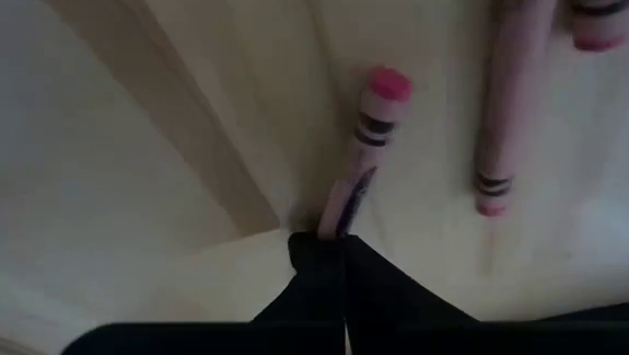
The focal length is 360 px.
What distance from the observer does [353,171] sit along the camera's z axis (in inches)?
3.63

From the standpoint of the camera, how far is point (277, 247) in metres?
0.114

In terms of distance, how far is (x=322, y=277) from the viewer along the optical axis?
7.4 centimetres

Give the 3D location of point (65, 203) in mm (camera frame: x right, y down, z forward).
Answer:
(-67, 7, 95)

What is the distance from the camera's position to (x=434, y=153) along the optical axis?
9.2 cm

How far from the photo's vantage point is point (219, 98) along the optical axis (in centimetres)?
7.8

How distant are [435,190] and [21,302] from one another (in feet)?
0.487

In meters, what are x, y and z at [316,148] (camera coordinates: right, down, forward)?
(0.001, -0.007, 0.089)

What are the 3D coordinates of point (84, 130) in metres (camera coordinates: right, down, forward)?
(-0.052, -0.011, 0.080)

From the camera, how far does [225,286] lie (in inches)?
5.03

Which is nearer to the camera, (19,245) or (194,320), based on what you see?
(19,245)

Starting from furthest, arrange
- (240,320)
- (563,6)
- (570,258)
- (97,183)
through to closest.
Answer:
(240,320) > (570,258) > (97,183) > (563,6)

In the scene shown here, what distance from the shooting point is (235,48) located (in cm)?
7.1

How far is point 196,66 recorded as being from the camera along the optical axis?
72mm

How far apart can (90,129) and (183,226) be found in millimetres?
37

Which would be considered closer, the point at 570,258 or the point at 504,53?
the point at 504,53

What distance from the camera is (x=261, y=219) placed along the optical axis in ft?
0.344

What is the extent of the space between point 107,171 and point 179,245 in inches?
1.30

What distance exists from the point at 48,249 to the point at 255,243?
0.063 metres

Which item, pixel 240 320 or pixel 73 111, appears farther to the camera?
pixel 240 320

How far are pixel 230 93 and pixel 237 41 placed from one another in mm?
12

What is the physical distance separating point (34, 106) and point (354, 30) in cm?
6.9

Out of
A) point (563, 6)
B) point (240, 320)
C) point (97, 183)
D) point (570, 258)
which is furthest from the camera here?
point (240, 320)
